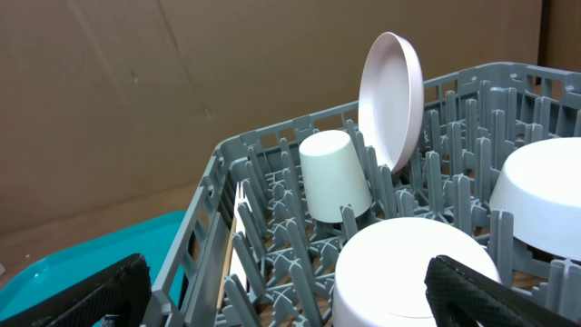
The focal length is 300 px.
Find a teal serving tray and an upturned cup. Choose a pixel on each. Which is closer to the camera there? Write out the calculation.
Teal serving tray: at (54, 263), depth ≈ 49.4 cm
Upturned cup: at (334, 177), depth ≈ 30.3 cm
Depths: 30.3 < 49.4
Closer: upturned cup
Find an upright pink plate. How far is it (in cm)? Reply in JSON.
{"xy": [392, 95], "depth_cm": 39.1}
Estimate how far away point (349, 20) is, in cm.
52.8
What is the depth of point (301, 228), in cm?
33.5
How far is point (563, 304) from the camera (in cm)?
20.4
